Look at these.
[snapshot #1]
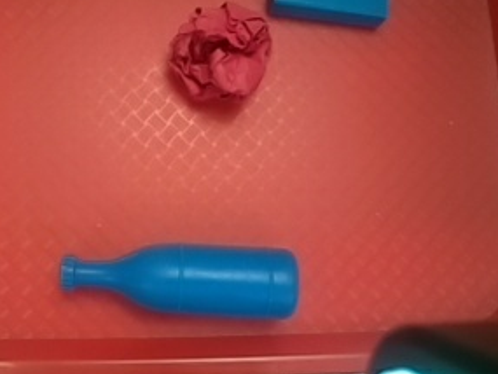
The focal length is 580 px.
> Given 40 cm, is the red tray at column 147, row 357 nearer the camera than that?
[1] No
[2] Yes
[2]
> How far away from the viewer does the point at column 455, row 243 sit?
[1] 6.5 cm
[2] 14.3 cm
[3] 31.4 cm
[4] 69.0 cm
[3]
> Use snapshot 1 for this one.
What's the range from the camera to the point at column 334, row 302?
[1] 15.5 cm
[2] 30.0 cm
[2]
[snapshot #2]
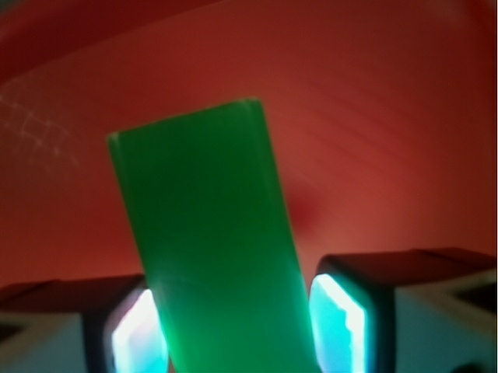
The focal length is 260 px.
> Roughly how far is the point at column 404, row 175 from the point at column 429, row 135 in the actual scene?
1.9 cm
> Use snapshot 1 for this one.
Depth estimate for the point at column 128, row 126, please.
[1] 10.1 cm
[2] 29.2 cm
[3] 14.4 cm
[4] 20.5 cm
[2]
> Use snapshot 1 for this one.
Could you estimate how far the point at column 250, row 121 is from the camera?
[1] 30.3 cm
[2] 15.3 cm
[1]
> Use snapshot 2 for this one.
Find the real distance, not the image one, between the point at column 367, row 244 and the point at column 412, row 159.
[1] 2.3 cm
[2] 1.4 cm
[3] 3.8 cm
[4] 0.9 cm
[3]
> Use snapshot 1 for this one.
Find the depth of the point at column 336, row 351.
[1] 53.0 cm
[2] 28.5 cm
[2]
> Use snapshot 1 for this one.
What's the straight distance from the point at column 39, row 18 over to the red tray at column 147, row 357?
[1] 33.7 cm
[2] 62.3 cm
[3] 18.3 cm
[3]
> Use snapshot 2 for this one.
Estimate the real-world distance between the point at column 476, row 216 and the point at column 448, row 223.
1.5 cm
